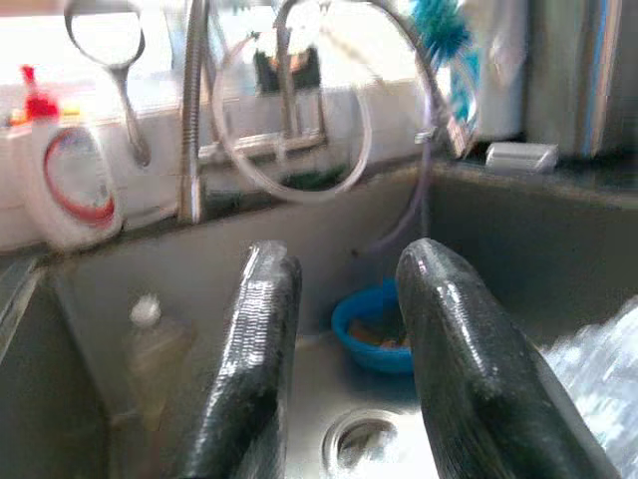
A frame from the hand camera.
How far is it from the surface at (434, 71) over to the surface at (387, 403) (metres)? 0.381
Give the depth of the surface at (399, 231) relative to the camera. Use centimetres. 62.2
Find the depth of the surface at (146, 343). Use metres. 0.430
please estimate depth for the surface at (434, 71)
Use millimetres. 427
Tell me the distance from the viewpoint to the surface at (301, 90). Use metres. 0.564
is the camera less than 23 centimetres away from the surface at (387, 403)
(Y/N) N
